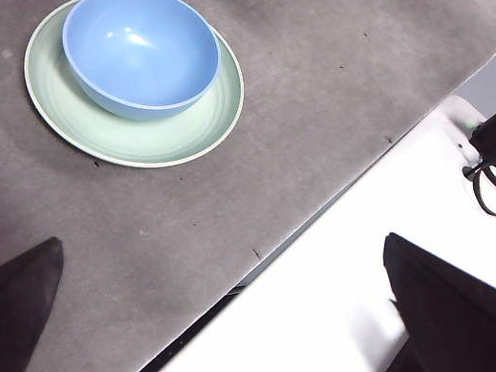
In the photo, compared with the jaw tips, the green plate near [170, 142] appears higher.
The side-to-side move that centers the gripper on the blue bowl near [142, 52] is 8.4 cm to the left.
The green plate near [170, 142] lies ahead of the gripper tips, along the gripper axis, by 27.0 cm.
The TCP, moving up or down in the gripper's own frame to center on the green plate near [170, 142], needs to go 6.8 cm down.
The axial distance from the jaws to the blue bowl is 33.7 cm.
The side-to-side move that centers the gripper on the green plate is 5.1 cm to the left.
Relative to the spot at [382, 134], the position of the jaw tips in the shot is lower.
